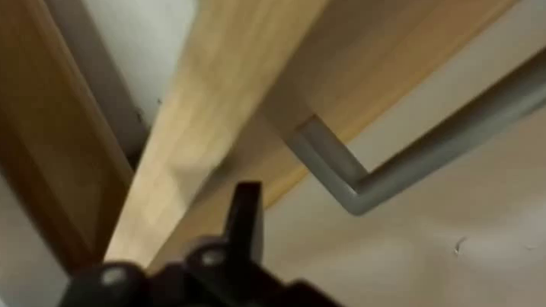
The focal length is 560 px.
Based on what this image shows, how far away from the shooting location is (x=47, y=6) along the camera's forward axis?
1.135ft

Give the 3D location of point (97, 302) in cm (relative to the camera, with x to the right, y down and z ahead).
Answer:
(-3.1, 2.7, 10.3)

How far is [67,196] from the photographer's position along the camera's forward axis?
0.325m

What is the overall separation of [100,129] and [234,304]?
10.59 inches

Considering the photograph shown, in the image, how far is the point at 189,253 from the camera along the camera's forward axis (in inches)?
4.68

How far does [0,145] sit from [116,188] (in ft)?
0.262

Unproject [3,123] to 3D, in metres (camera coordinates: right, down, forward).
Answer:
(-0.138, -0.016, 0.295)

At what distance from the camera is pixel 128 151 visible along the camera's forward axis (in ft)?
1.310

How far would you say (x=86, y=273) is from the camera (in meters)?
0.111

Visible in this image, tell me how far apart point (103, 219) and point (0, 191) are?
0.072 m

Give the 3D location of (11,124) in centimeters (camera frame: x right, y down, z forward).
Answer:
(-13.6, -1.5, 29.9)

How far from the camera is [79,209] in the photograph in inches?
13.03

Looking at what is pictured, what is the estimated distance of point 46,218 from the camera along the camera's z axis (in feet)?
1.029

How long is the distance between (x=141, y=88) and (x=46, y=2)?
8.4 cm

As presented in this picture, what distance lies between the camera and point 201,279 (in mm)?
110

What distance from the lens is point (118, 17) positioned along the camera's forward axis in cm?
37.8
